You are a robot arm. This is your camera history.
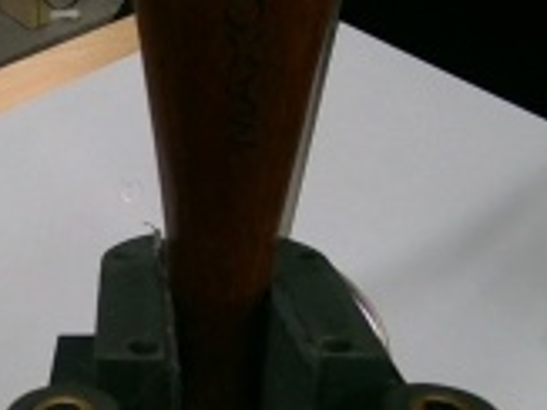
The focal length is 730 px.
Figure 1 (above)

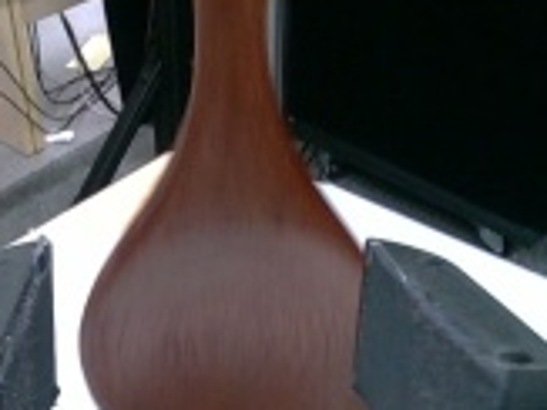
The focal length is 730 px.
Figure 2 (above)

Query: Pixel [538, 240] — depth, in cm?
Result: That's 155.5 cm.
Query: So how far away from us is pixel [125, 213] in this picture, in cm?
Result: I'd say 61.1 cm.
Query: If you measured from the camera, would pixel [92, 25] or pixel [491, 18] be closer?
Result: pixel [491, 18]
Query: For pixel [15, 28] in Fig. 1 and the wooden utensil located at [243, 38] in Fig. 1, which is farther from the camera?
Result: Pixel [15, 28] in Fig. 1 is the farther one.
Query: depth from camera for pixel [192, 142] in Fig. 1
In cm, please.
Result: Depth: 7.7 cm.
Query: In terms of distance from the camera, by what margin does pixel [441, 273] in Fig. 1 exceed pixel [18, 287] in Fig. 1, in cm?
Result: Around 6.1 cm, I think.
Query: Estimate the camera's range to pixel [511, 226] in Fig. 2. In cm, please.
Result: It's about 157.0 cm away.
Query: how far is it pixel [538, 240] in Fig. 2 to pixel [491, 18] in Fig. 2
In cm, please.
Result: I get 45.4 cm.
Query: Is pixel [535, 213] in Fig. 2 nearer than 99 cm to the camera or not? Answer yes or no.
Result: no
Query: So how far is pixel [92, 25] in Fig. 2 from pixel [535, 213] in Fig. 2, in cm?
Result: Around 132.3 cm, point to point.
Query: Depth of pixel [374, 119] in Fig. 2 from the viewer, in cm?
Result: 164.9 cm.
